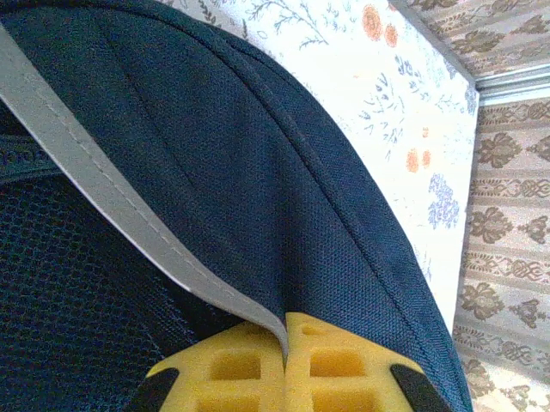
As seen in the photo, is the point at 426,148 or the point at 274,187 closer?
the point at 274,187

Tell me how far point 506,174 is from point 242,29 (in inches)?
22.44

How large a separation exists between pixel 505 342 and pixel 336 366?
2.168ft

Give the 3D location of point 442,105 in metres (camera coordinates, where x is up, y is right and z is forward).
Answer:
(0.154, 0.249, 0.503)

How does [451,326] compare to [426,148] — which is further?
[451,326]

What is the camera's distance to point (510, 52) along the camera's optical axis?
53.6 cm

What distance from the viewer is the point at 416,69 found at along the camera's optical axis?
44.6 centimetres

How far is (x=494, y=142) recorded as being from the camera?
2.065 feet

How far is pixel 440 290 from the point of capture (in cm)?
54.0

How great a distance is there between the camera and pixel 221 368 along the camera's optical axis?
0.07 meters

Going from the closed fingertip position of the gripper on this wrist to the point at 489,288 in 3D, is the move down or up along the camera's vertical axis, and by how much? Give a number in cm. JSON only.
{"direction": "down", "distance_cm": 11.5}

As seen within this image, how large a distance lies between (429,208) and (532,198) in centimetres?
23.1

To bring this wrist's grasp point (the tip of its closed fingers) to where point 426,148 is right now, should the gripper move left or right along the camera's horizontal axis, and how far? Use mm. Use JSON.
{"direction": "right", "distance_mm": 212}

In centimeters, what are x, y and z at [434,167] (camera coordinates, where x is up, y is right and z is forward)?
(5.8, 23.3, 49.7)

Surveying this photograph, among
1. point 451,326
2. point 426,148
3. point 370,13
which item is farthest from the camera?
point 451,326

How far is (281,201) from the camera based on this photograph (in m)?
0.12

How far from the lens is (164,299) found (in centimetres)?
9.2

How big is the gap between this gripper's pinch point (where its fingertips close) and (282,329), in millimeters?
22

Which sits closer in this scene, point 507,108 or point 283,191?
point 283,191

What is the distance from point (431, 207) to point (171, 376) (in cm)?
50.6

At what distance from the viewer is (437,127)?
497 mm

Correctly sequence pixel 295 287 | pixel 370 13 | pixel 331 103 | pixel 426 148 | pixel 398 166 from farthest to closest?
pixel 426 148, pixel 398 166, pixel 370 13, pixel 331 103, pixel 295 287

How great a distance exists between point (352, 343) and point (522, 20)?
1.900ft

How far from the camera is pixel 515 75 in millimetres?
589

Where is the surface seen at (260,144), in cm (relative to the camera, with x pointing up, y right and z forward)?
(2.2, -0.6, 11.6)

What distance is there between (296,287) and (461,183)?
21.99 inches

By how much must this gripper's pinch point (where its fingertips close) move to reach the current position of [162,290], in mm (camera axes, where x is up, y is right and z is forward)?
(11, -34, -2)
